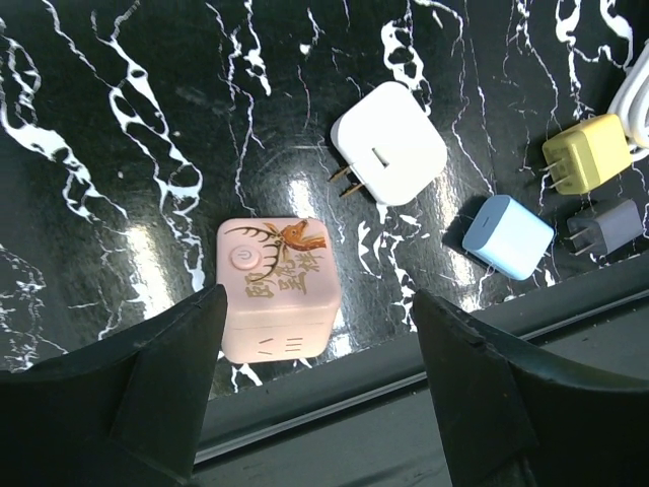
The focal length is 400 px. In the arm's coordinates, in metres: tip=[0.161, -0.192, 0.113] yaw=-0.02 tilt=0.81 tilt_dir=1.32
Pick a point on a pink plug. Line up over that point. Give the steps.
Pink plug: at (276, 266)
Where the gripper would land: (305, 283)
Offset right in the image ≈ -0.012 m
Offset up in the image ≈ 0.007 m
Image right, in the arm's axes = (cos(yaw), sin(yaw)) = (cos(-0.02), sin(-0.02)) = (1.000, -0.020)
Image up, in the arm's axes = (-sin(yaw), cos(yaw)) = (0.020, 1.000)
Move = offset right × image right + offset up × image up = -0.012 × (1.000, -0.020) + 0.007 × (0.020, 1.000) = (-0.012, 0.007) m
Goal = tip + move = (0.161, -0.192) + (-0.012, 0.007) = (0.149, -0.185) m
Length of the move = √((-0.012)² + 0.007²) = 0.014 m
Lined up before the move (within 0.02 m)? 0.014 < 0.02, so yes
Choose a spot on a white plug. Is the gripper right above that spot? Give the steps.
White plug: at (388, 142)
Where the gripper would land: (305, 283)
Offset right in the image ≈ 0.059 m
Offset up in the image ≈ 0.074 m
Image right, in the arm's axes = (cos(yaw), sin(yaw)) = (cos(-0.02), sin(-0.02)) = (1.000, -0.020)
Image up, in the arm's axes = (-sin(yaw), cos(yaw)) = (0.020, 1.000)
Move = offset right × image right + offset up × image up = 0.059 × (1.000, -0.020) + 0.074 × (0.020, 1.000) = (0.060, 0.073) m
Goal = tip + move = (0.161, -0.192) + (0.060, 0.073) = (0.221, -0.119) m
Length of the move = √(0.060² + 0.073²) = 0.094 m
Lined up (within 0.02 m)? 0.094 ≥ 0.02, so no
